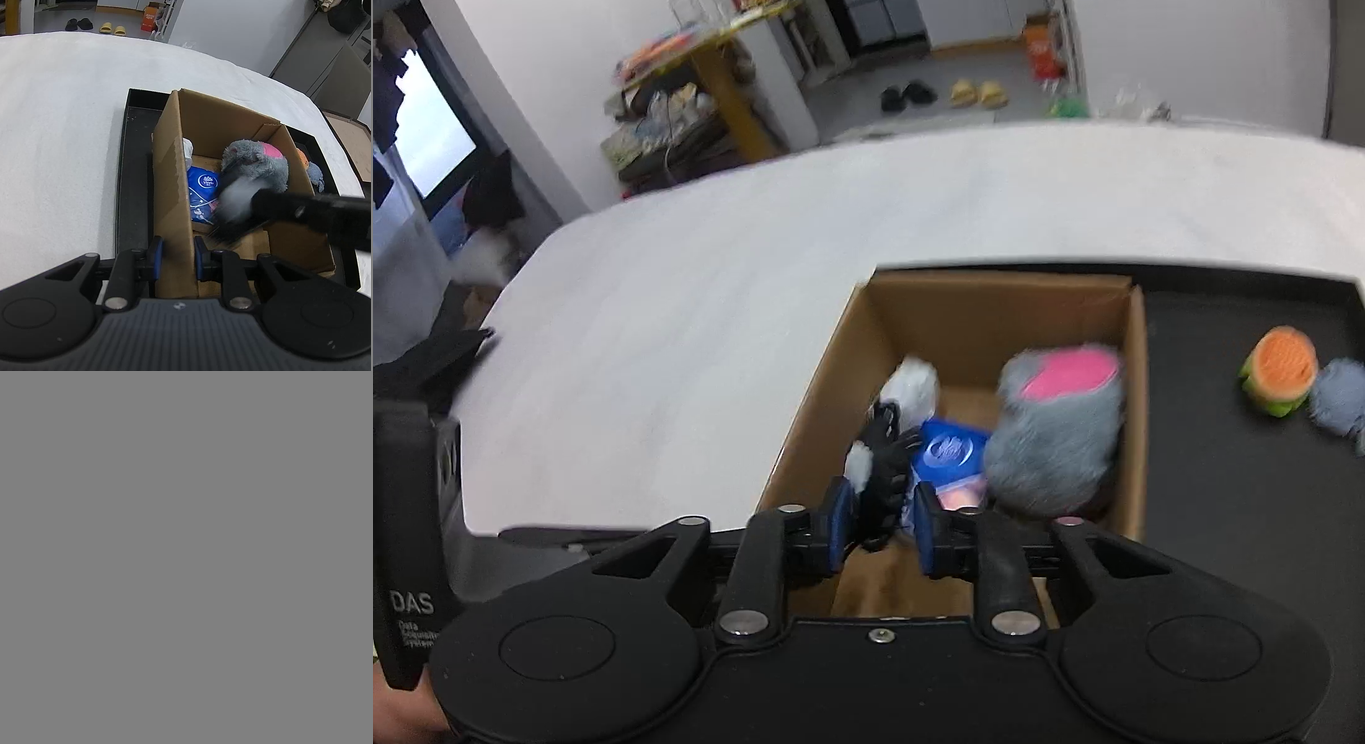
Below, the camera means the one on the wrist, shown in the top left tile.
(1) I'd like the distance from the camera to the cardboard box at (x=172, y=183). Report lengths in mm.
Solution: 166 mm
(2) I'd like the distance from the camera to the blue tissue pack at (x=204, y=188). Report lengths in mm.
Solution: 236 mm
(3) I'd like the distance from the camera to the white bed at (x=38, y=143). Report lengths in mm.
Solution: 238 mm
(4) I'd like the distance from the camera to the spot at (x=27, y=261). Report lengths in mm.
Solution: 163 mm
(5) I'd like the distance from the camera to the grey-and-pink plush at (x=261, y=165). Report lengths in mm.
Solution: 219 mm
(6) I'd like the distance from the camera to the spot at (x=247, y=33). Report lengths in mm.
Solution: 1271 mm
